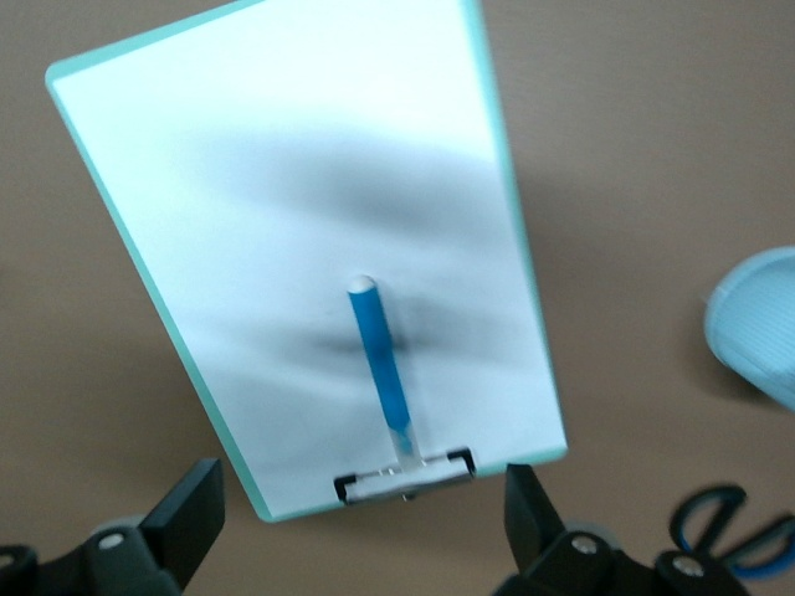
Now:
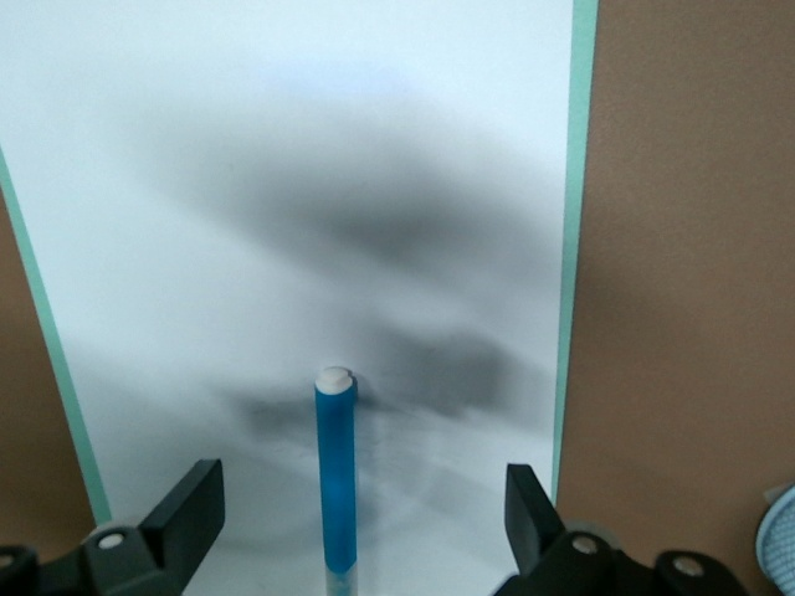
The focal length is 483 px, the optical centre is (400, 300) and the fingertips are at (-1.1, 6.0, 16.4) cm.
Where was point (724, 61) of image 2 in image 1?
out of view
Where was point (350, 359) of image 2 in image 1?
[368, 269]
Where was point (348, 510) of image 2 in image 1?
[394, 381]
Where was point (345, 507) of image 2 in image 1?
[392, 378]
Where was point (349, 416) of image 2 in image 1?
[377, 308]
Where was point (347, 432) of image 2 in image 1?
[379, 321]
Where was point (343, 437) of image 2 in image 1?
[377, 325]
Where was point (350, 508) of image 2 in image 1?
[396, 379]
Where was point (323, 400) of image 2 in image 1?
[356, 299]
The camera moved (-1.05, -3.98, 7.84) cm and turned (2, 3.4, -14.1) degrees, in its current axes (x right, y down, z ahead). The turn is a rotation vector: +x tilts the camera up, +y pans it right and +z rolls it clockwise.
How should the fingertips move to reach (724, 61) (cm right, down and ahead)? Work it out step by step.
In image 1: out of view, so can't triangulate
Depth ≈ 16.8 cm
Right of the camera ≈ 11.4 cm
Down from the camera ≈ -8.4 cm
From the fingertips = (right, down, depth) − fingertips = (11.4, -8.4, 16.8) − (-1.1, 6.0, 16.4) = (12.5, -14.4, 0.4) cm
Would the fingertips close on that exact spot? no
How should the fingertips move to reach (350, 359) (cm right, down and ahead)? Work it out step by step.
In image 1: (368, 269)
Lens distortion: small
With the camera's turn undone = (368, 269) rotated by (-2, -3.4, 14.1) degrees = (346, 275)
Shift in y = 275 − 359 = -84 px
Pixels from centre = 275 − 300 = -25 px
Depth = (focal length × move down − pixels from centre × move ahead) / shift = (483 × (-3.98) − (-25) × 7.84) / (-84) = (-1922.34 − (-196)) / (-84) = -1726.34 / (-84) = 20.6 cm
Right of the camera = (x − centre x) × depth / focal length = (350 − 400) × 20.6 / 483 = -2.1 cm
Down from the camera = (y − centre y) × depth / focal length = (359 − 300) × 20.6 / 483 = 2.5 cm
From the fingertips = (right, down, depth) − fingertips = (-2.1, 2.5, 20.6) − (-1.1, 6.0, 16.4) = (-1.0, -3.5, 4.2) cm
Would the fingertips close on that exact spot? no
